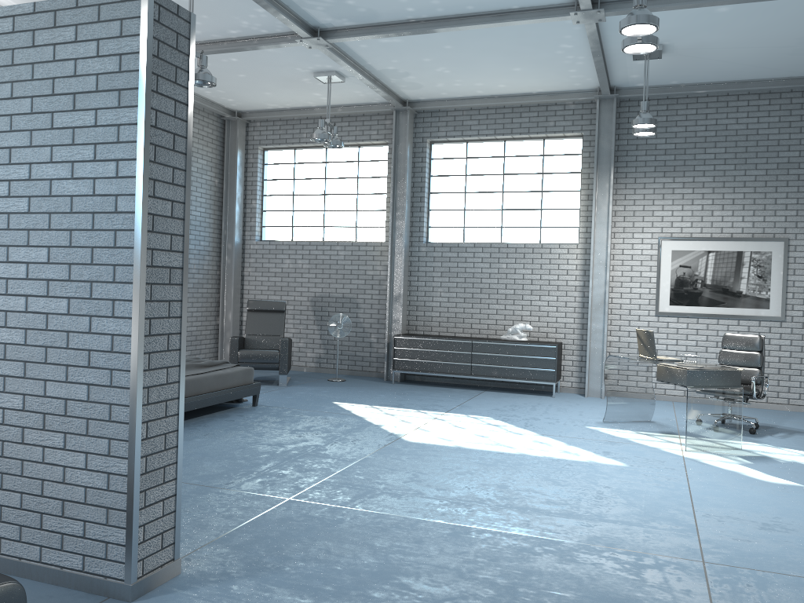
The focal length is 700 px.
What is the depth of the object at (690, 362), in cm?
622.2
